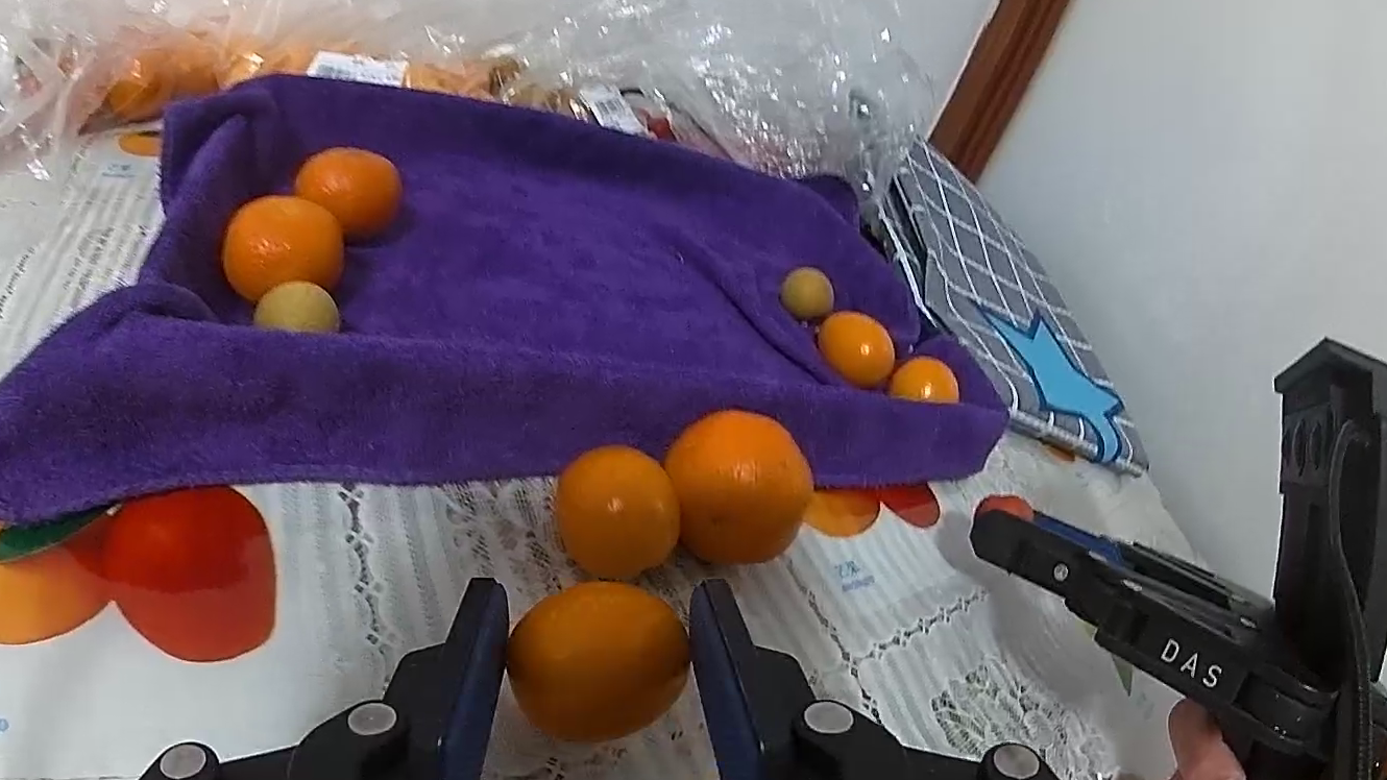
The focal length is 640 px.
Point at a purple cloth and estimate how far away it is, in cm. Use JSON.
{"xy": [569, 286], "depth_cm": 25.1}
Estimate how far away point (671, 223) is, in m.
0.324
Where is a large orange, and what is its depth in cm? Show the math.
Position in the image: (738, 469)
Endpoints: (725, 411), (758, 561)
Apparent size = sqrt((758 - 725)^2 + (561 - 411)^2) = 154 px
Actual size ≈ 4.1 cm
Depth = focal length * actual size / apparent size = 640 * 4.1 / 154 = 17.0 cm
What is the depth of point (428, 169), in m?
0.285
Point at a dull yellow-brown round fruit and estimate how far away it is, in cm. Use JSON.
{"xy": [297, 306], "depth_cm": 16.2}
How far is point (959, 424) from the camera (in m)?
0.230
